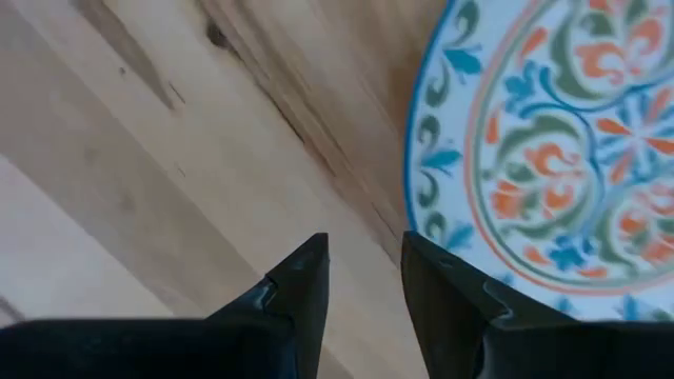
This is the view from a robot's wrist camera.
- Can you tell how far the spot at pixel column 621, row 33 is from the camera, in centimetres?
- approx. 13.0 centimetres
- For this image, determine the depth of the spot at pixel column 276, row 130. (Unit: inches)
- approx. 5.3 inches
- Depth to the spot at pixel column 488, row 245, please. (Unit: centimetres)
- approx. 15.1 centimetres
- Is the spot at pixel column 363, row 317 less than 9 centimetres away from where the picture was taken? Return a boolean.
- false
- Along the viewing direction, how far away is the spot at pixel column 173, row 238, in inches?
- approx. 5.7 inches
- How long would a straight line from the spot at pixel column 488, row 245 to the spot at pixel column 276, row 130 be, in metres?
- approx. 0.104 metres
